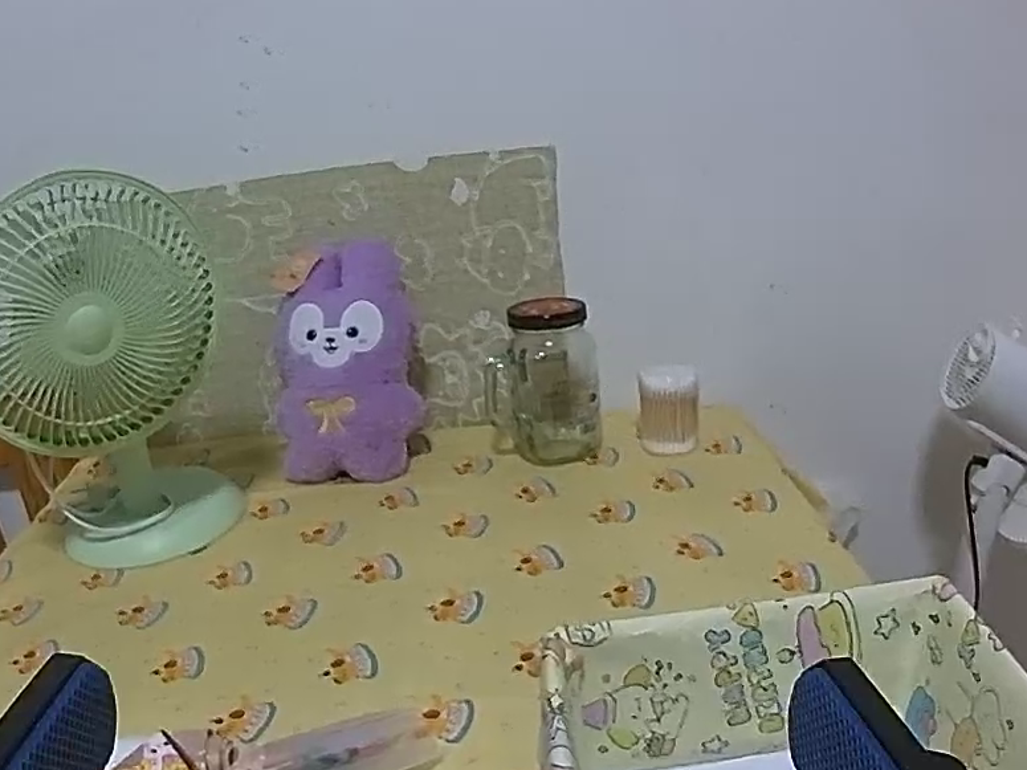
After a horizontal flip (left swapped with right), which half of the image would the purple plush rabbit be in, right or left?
right
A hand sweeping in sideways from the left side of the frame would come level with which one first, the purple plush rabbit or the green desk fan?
the green desk fan
